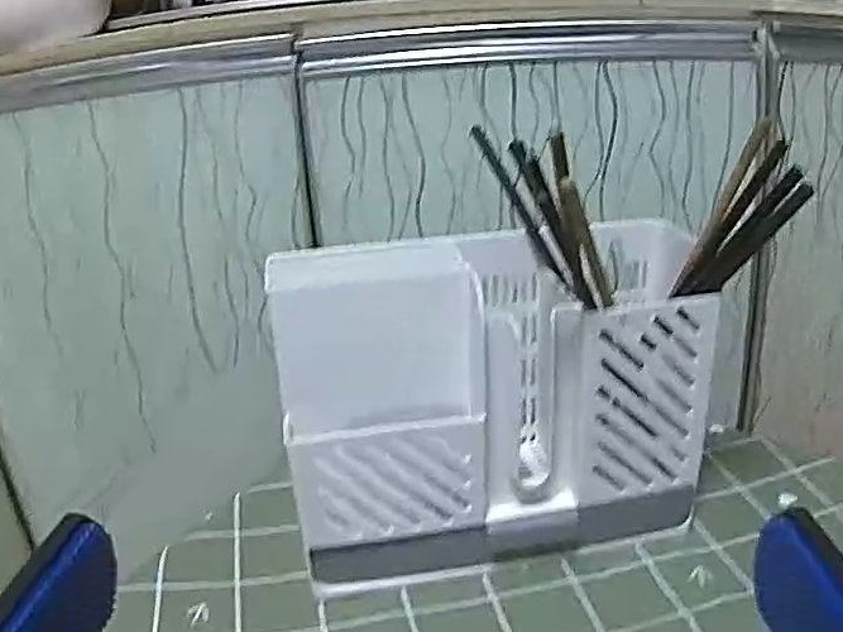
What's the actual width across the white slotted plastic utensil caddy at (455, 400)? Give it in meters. 0.238 m.
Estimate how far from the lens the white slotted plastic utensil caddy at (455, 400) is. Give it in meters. 0.408 m.
